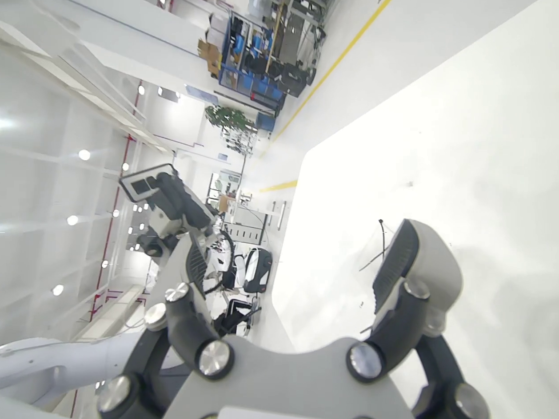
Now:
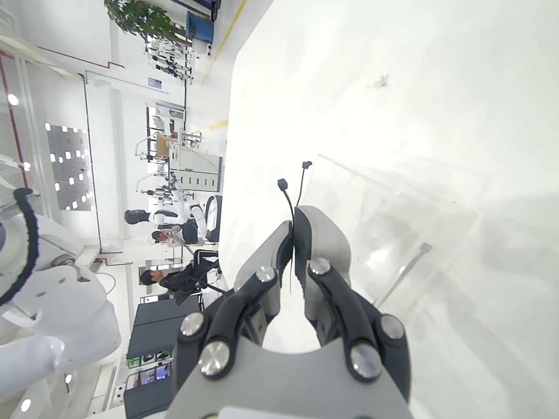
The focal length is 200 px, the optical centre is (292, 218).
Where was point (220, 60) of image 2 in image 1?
[278, 142]
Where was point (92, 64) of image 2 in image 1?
[183, 144]
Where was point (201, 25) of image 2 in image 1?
[266, 120]
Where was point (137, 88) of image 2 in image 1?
[209, 160]
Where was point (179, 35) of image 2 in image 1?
[249, 126]
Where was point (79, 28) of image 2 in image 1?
[181, 122]
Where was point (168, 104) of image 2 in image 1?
[229, 171]
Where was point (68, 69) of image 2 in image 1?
[166, 147]
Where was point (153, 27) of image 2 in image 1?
[233, 122]
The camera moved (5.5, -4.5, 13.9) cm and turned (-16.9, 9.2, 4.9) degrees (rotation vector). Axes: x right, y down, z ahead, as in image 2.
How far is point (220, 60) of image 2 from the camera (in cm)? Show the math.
In image 1: (278, 142)
Lens distortion: small
Corrected for the turn = (278, 142) rotated by (16.9, -9.2, -4.9) degrees = (228, 63)
Parallax in x = 228 - 220 = 8 px, too small to triangulate
Depth by eye ~ 357.0 cm
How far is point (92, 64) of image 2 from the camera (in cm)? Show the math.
In image 1: (183, 144)
Lens distortion: small
Corrected for the turn = (183, 144) rotated by (16.9, -9.2, -4.9) degrees = (99, 65)
Parallax in x = 99 - 92 = 7 px, too small to triangulate
Depth by eye ~ 442.5 cm
